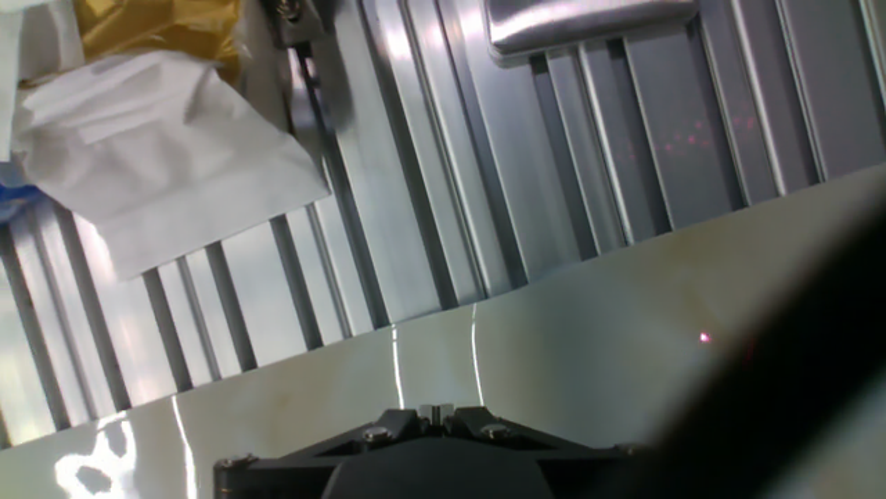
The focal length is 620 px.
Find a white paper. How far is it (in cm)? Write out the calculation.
Location: (146, 144)
Endpoints: (124, 55), (202, 245)
Apparent span = sqrt((202 - 124)^2 + (245 - 55)^2) = 205 px
Physical span: about 10.8 cm
Depth = focal length * physical span / apparent span = 620 * 10.8 / 205 = 32.7 cm
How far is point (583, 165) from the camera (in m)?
0.330
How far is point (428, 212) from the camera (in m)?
0.341
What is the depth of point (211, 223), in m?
0.347
